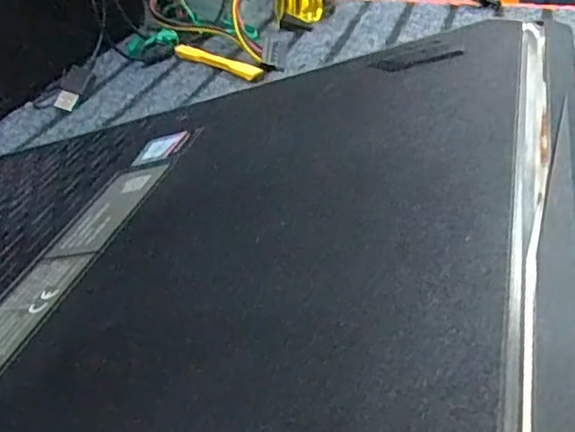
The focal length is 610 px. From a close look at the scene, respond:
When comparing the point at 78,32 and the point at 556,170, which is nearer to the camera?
the point at 556,170

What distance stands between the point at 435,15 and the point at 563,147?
0.384 m

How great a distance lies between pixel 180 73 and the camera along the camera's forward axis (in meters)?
0.418

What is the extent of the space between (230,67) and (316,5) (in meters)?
0.123

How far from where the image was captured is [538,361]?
0.079m

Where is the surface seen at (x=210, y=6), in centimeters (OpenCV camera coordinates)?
(-6.0, -16.3, 47.5)

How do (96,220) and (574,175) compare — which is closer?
(574,175)

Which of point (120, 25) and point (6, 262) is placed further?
point (120, 25)

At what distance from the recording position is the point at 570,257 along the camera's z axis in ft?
0.318

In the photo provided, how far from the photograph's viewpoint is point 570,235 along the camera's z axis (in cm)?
10.0

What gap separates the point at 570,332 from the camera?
8.4 cm

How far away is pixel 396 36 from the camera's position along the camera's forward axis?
1.472 feet

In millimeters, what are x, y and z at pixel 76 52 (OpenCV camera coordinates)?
(-144, -112, 418)

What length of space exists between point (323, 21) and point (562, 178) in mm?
399

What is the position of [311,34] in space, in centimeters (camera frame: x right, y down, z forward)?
(1.8, -13.8, 46.2)

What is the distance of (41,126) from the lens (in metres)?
0.369

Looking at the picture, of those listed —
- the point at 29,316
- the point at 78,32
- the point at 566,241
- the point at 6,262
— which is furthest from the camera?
the point at 78,32

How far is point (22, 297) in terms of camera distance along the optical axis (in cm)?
14.4

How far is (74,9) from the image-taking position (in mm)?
407

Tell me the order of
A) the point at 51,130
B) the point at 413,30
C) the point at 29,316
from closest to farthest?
the point at 29,316 → the point at 51,130 → the point at 413,30

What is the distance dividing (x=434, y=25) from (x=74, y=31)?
0.261 m

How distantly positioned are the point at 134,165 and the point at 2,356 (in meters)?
0.078

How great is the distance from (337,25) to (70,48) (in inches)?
7.82
